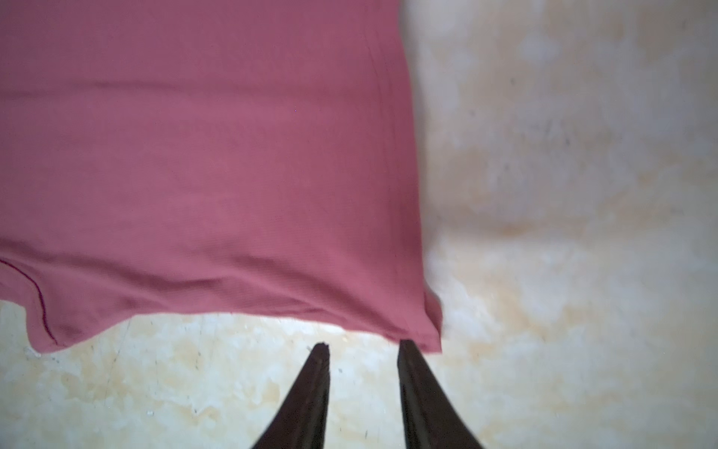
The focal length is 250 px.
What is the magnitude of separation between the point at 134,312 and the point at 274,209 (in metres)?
0.150

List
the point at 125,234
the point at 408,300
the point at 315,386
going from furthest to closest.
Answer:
the point at 125,234 → the point at 408,300 → the point at 315,386

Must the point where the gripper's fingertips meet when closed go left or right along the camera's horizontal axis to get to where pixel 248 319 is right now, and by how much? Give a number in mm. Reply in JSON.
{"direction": "left", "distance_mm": 82}

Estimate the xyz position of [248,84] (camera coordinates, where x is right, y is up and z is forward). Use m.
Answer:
(-0.069, 0.075, 0.149)

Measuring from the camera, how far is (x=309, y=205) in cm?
15.6

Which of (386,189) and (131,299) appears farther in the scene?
(131,299)

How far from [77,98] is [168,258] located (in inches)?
4.57

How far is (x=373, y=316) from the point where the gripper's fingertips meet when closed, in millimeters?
71

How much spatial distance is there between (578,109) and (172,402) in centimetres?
34.3

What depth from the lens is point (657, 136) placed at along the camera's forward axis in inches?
4.80

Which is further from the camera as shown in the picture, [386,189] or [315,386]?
[386,189]

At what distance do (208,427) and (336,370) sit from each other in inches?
5.18

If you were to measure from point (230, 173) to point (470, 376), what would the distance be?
195mm

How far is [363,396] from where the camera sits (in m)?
0.177

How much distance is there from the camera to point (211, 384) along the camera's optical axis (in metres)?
0.200

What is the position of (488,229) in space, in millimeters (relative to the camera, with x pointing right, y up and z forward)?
(71, -5, 143)

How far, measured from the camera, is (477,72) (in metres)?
0.131

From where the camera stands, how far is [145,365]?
20.9cm

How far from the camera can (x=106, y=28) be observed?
158 mm

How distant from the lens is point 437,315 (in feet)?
0.515

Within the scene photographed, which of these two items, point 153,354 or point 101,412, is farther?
point 101,412

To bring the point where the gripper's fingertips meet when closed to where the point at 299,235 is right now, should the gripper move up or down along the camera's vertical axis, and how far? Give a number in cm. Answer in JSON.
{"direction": "up", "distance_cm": 4.1}

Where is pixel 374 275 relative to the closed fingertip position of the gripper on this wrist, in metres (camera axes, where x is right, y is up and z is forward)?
(0.008, 0.017, 0.065)

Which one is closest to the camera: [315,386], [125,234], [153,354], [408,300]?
[315,386]

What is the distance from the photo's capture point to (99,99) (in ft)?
0.550

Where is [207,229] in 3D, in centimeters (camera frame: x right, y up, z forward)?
(-10.6, -0.7, 17.1)

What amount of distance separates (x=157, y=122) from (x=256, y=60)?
0.079m
